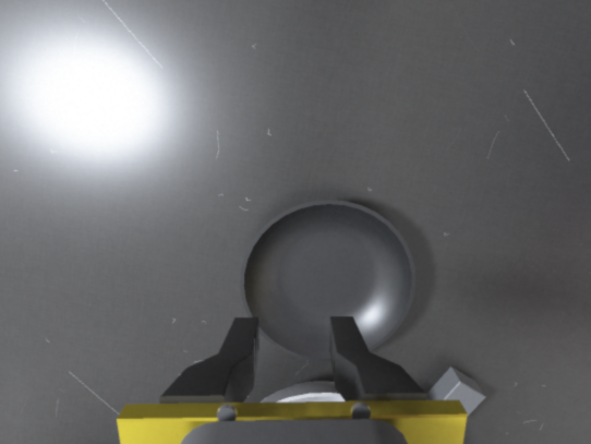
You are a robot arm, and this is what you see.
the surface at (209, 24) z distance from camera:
0.25 m
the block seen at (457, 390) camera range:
0.30 m
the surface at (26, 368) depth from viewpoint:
0.32 m
